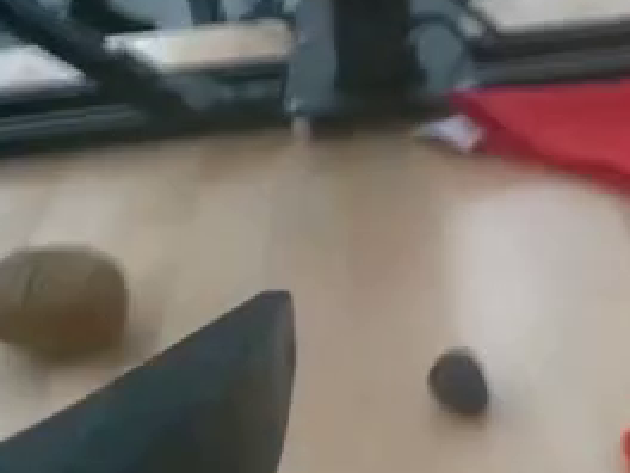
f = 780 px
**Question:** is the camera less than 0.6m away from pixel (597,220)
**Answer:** Yep.

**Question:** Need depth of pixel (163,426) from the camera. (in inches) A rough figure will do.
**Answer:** Approximately 3in.

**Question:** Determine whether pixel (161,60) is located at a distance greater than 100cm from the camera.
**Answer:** Nope.

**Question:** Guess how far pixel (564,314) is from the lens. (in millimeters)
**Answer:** I'd say 349mm.

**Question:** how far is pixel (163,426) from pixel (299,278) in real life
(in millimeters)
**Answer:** Roughly 334mm in a straight line.

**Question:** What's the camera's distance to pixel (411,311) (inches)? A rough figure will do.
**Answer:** Close to 15in.

